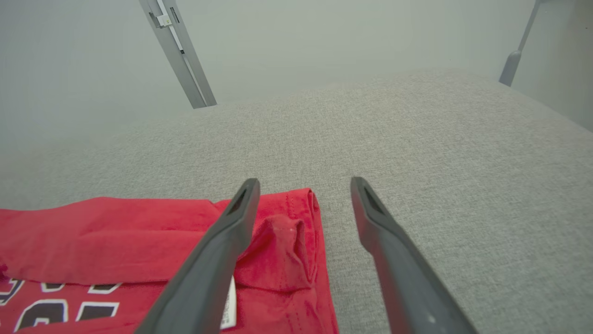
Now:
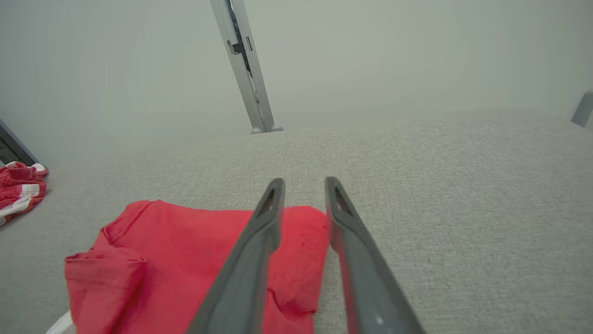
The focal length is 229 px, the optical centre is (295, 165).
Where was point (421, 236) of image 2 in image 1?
[323, 186]
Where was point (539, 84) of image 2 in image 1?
[465, 48]
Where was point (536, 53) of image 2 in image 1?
[461, 17]
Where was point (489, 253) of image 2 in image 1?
[383, 195]
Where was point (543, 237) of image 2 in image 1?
[435, 175]
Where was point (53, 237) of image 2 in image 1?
out of view
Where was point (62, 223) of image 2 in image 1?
out of view
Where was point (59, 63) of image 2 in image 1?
out of view
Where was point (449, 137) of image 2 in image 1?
[367, 96]
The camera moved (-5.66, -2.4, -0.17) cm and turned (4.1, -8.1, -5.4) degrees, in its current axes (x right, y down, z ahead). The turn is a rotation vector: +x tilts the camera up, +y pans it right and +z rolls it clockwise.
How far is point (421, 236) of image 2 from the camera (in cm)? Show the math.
Match in image 1: (323, 186)
Lens distortion: small
With the camera's turn undone = (323, 186) rotated by (-4.1, 8.1, 5.4) degrees = (354, 208)
Shift in x = 354 - 421 = -67 px
Pixels from centre = 354 - 295 = 59 px
Depth = (focal length * move right - pixels from centre * move ahead) / shift = (229 * (-5.66) - 59 * (-0.17)) / (-67) = (-1296.14 - (-10.03)) / (-67) = -1286.11 / (-67) = 19.2 cm
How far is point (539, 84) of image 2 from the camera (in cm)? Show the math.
Match in image 1: (465, 48)
Lens distortion: too large to triangulate
Depth ~ 60.3 cm
